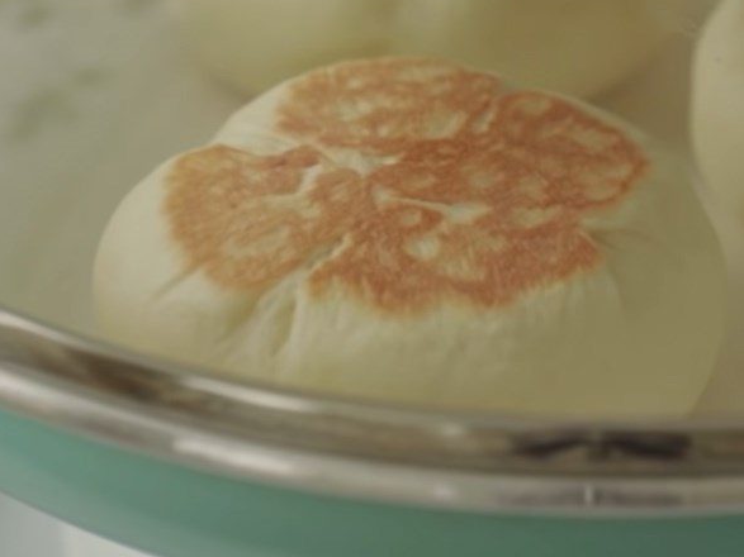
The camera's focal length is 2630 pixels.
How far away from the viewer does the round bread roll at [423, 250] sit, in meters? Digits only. 0.30
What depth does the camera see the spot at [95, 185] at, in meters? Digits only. 0.32
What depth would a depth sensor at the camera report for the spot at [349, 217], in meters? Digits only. 0.30
